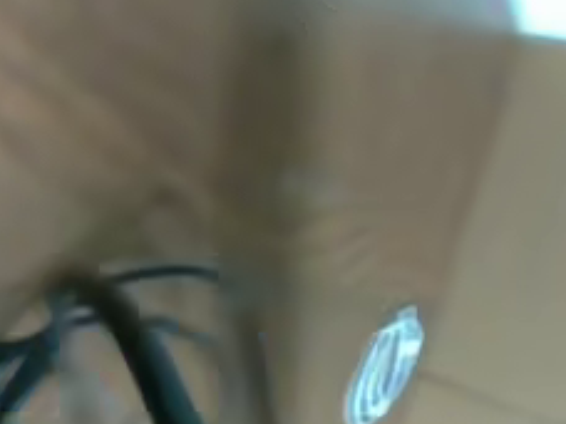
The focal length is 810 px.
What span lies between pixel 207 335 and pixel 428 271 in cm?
46.8

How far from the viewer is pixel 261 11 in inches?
14.50

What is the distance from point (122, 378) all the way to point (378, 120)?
292 millimetres

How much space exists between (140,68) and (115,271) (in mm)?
80

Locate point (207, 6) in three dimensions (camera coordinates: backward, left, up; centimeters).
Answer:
(-32.5, 3.1, 8.3)

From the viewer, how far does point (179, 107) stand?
1.077 ft

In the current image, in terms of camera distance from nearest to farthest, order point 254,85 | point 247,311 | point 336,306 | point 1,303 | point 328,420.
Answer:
1. point 1,303
2. point 254,85
3. point 247,311
4. point 336,306
5. point 328,420

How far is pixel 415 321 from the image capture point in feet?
2.749

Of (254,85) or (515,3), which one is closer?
(254,85)

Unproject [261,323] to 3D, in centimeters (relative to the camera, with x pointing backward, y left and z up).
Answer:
(-47.1, 1.3, -6.5)

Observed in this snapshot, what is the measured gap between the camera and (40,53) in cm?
24.6

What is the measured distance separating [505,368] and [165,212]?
65.6 cm

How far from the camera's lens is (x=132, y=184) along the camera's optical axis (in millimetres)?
311

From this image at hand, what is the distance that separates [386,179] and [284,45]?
237mm

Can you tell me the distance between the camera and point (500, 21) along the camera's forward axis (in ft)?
2.693

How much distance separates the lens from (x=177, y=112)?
327 millimetres

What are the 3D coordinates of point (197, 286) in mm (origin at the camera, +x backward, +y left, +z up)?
(-385, 42, -36)

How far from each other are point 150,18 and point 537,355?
71.9 centimetres

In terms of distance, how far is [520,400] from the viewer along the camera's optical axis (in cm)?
88.9

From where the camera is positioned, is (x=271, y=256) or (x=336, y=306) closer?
(x=271, y=256)

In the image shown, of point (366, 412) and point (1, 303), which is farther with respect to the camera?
point (366, 412)

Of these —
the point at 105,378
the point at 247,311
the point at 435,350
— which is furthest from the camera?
the point at 435,350

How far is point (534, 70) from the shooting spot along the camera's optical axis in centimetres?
96.1
